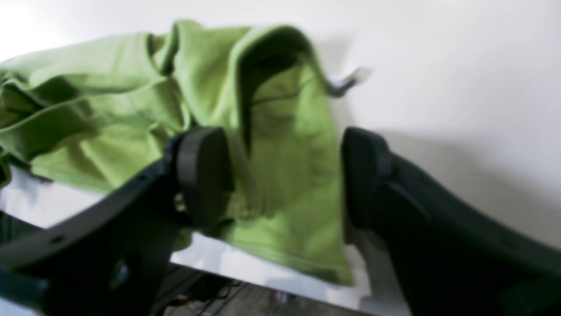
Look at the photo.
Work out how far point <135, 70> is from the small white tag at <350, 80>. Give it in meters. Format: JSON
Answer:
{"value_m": 0.126}
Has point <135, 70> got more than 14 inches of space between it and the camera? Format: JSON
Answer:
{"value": false}
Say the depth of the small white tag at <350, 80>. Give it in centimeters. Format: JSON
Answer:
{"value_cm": 12.7}
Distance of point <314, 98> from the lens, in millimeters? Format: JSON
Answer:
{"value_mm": 116}
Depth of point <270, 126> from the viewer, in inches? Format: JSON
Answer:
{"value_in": 5.0}
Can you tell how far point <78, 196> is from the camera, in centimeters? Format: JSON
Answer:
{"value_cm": 21.5}
